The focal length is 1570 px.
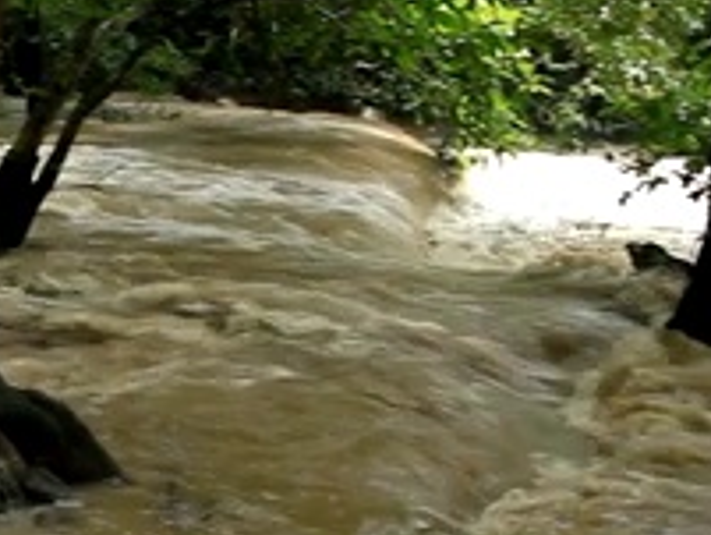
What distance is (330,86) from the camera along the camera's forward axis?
52.4 feet

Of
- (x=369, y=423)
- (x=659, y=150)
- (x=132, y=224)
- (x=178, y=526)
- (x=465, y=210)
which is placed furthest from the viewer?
(x=465, y=210)

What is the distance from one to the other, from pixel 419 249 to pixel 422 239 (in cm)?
69

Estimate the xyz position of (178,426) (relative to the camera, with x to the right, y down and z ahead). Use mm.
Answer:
(-696, 629, 6171)

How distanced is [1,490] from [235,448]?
1.22 meters

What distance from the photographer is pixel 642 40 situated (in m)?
9.98

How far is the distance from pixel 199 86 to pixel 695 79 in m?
10.3

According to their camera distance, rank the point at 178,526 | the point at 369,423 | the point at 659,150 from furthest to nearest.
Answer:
the point at 659,150, the point at 369,423, the point at 178,526

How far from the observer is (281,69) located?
34.7 feet

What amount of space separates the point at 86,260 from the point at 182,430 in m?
3.34

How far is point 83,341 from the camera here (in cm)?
730

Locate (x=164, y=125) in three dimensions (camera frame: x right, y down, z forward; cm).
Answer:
(-205, -152, 1683)

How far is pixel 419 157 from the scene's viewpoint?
17293mm

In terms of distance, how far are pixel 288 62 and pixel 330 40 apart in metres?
1.11

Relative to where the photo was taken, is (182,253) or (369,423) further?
(182,253)

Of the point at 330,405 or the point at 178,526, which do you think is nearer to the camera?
the point at 178,526

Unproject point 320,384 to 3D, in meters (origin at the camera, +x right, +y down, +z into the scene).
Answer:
(-0.16, 0.51, 6.91)

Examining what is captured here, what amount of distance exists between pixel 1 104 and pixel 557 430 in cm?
1140

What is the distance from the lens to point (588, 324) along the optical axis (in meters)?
9.20

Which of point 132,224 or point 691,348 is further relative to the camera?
point 132,224

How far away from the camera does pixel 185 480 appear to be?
18.5ft

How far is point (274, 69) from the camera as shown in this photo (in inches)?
424

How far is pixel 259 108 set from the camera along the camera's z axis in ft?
63.9
